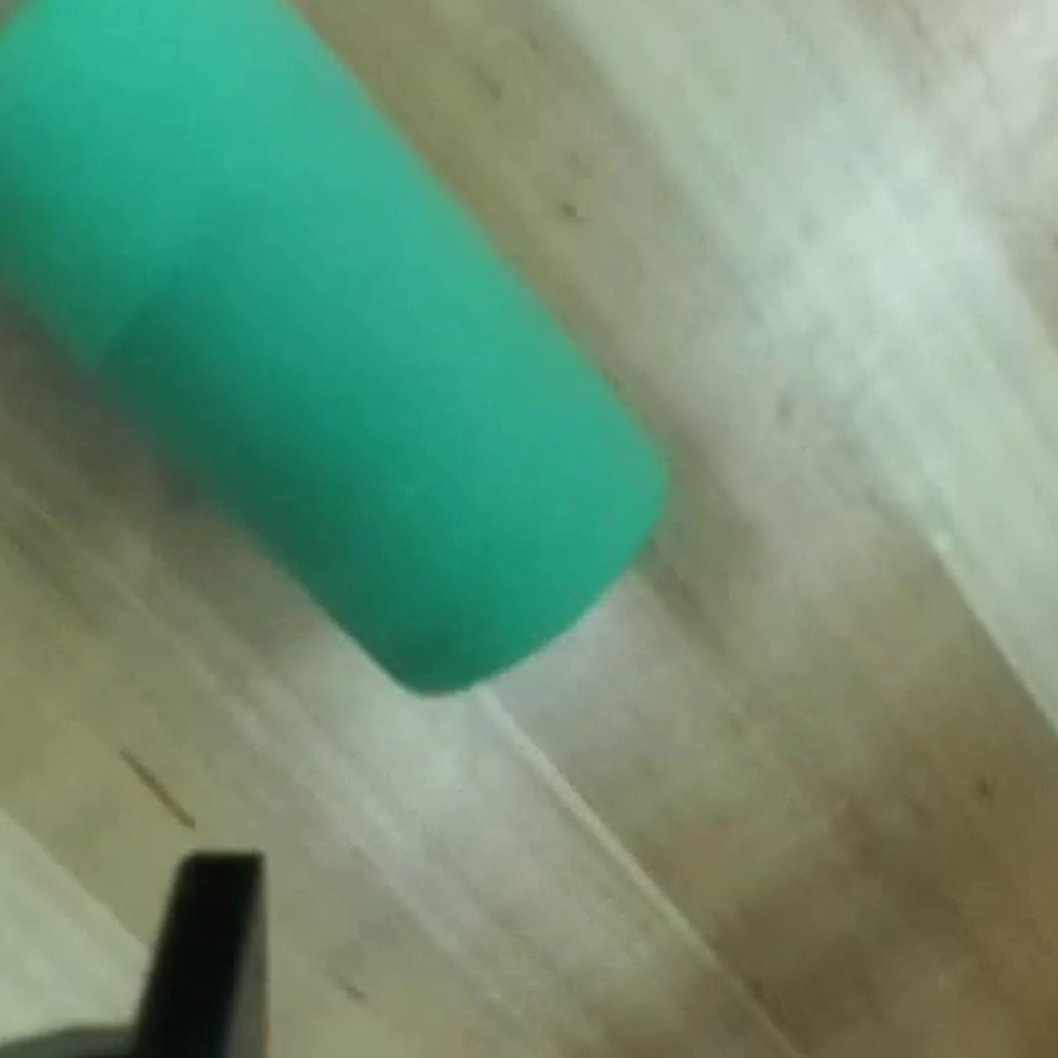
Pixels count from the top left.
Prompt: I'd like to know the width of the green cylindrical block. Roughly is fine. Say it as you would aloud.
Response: Thirty-six millimetres.

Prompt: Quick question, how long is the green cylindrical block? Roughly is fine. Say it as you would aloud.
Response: Seventy-three millimetres.

